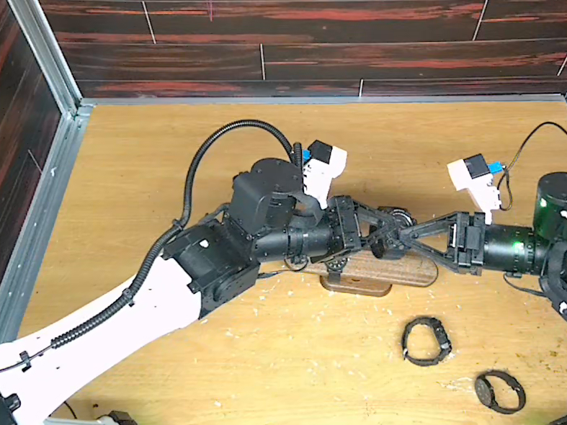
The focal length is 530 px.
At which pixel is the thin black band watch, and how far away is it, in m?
(482, 386), 0.815 m
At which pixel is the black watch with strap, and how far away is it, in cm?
(444, 345), 83.8 cm
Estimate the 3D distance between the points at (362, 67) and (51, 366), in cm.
89.2
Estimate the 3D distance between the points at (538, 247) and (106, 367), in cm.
47.5
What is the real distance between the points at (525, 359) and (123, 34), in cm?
96.6
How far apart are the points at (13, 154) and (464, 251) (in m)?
0.86
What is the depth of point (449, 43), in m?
1.12
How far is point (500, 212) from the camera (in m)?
0.66
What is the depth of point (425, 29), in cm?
108.5
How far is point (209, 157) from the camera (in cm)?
70.5
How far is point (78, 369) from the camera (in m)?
0.44
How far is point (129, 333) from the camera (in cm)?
47.2
